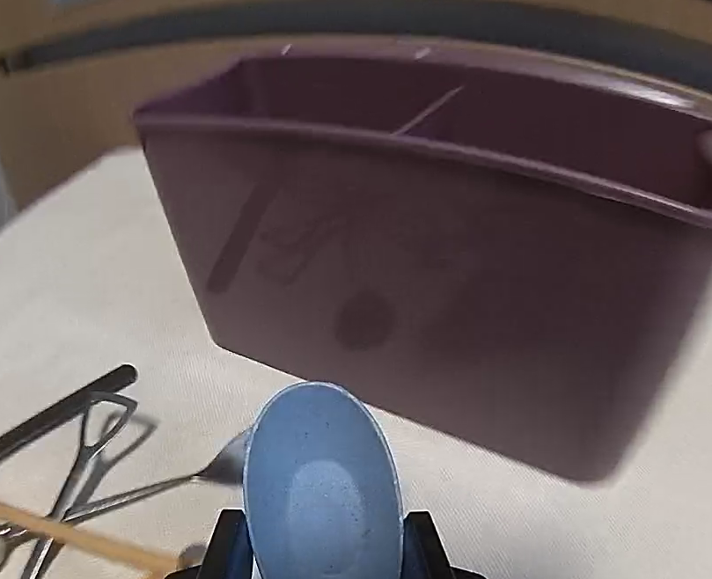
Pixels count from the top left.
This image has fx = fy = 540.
[request] Work out how far point (165, 248) is from point (385, 86). In centimetres, please. Leave out the unit.
[reply] 16.4
[request] Work out how far point (143, 458) is from point (687, 399). In centimetres, please. Leave out the unit.
[reply] 21.2
[request] Work out how far point (669, 450) is from point (711, 468). In centimetres, please. Leave out the unit.
[reply] 1.9
